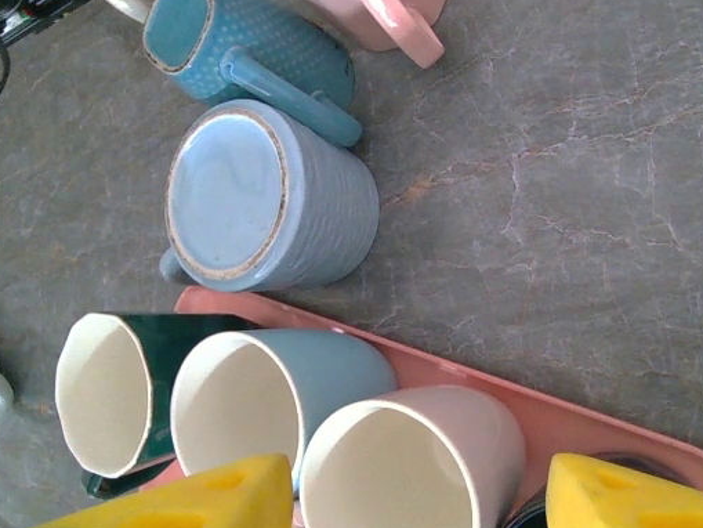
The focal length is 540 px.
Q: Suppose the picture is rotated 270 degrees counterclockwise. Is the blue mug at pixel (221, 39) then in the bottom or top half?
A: Top.
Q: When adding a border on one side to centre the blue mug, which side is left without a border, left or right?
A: Right.
